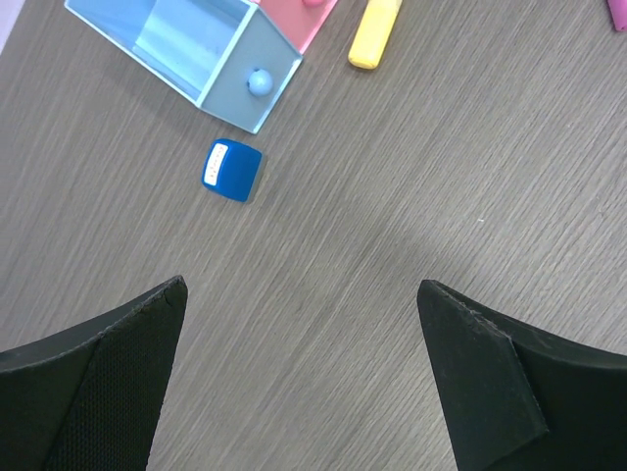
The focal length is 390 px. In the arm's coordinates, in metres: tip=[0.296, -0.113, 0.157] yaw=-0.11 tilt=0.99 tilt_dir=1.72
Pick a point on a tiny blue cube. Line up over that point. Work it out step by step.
Tiny blue cube: pixel (233, 164)
Where the gripper would land: (377, 275)
Offset right in the picture ≈ -0.095 m
Offset up in the picture ≈ 0.079 m
Picture right, in the arm's axes = (cos(yaw), sin(yaw)) = (cos(-0.11), sin(-0.11)) = (0.994, -0.110)
Picture up, in the arm's axes = (-sin(yaw), cos(yaw)) = (0.110, 0.994)
Move = offset right · picture right + offset up · picture up = -0.095 · (0.994, -0.110) + 0.079 · (0.110, 0.994) = (-0.086, 0.089) m
New position = tip + move = (0.296, -0.113) + (-0.086, 0.089) = (0.210, -0.024) m
Distance to move = √((-0.086)² + 0.089²) = 0.124 m
Lined up before the move (within 0.02 m)? 0.124 ≥ 0.02, so no
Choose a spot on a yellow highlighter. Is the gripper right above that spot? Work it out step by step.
Yellow highlighter: pixel (370, 54)
Where the gripper would land: (377, 275)
Offset right in the picture ≈ 0.001 m
Offset up in the picture ≈ 0.157 m
Picture right, in the arm's axes = (cos(yaw), sin(yaw)) = (cos(-0.11), sin(-0.11)) = (0.994, -0.110)
Picture up, in the arm's axes = (-sin(yaw), cos(yaw)) = (0.110, 0.994)
Move = offset right · picture right + offset up · picture up = 0.001 · (0.994, -0.110) + 0.157 · (0.110, 0.994) = (0.018, 0.156) m
New position = tip + move = (0.296, -0.113) + (0.018, 0.156) = (0.314, 0.043) m
Distance to move = √(0.018² + 0.156²) = 0.157 m
Lined up (within 0.02 m)? 0.157 ≥ 0.02, so no
